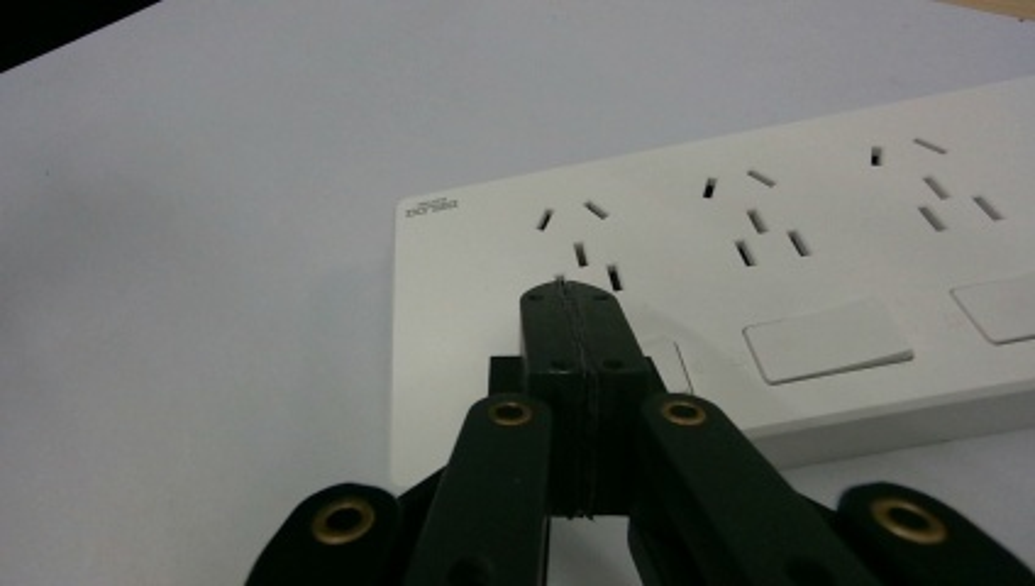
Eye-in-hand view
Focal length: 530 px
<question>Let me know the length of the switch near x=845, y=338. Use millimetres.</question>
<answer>Roughly 29 mm at its longest.</answer>
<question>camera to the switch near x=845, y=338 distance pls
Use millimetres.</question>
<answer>108 mm, roughly.</answer>
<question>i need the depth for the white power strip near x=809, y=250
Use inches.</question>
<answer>Roughly 4.8 in from the viewpoint.</answer>
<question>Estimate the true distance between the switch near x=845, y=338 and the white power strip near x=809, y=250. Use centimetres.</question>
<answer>2.4 cm or so.</answer>
